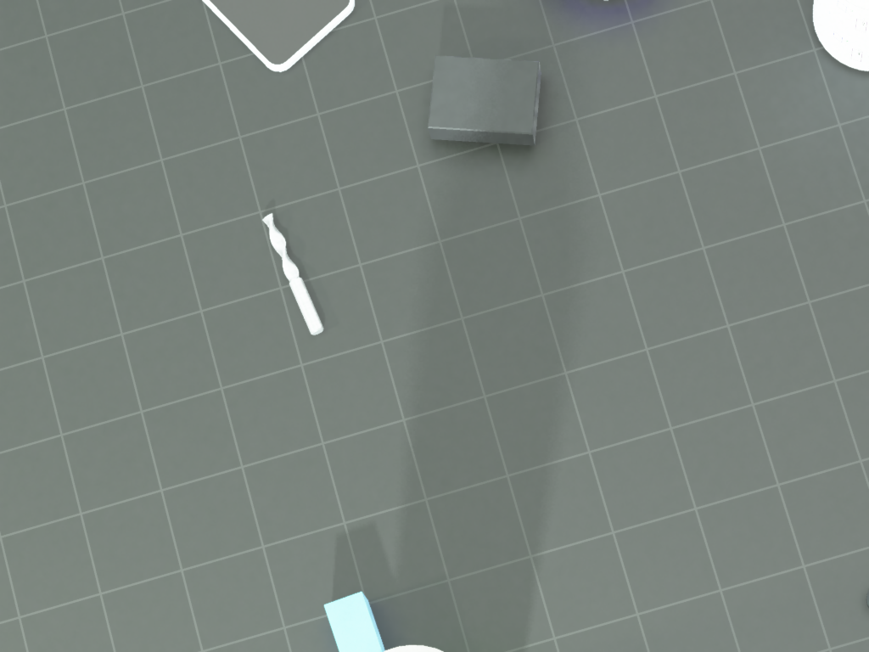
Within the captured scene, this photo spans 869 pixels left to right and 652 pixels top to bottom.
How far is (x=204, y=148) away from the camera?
5.792 ft

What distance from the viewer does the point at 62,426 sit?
1.729 m

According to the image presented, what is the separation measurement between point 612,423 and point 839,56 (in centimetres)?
26.4

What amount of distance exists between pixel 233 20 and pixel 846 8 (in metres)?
0.386

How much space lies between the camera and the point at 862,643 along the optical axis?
5.419ft

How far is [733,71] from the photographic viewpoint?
174.7 cm

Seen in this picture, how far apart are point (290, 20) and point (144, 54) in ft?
0.312

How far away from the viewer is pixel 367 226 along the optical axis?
174.3 centimetres

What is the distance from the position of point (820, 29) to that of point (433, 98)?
0.238 meters

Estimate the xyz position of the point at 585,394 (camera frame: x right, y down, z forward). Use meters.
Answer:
(0.091, 0.041, 1.704)

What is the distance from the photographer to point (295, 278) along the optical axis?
1731 millimetres

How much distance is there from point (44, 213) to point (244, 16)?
175 millimetres

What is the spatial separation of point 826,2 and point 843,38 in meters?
0.033

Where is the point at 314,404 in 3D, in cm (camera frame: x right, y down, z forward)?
(-7.3, 4.7, 171.8)

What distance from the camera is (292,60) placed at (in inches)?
69.59

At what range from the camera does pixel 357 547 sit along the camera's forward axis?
1.693m

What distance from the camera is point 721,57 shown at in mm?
1750

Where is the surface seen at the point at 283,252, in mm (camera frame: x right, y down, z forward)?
(-92, -45, 1736)
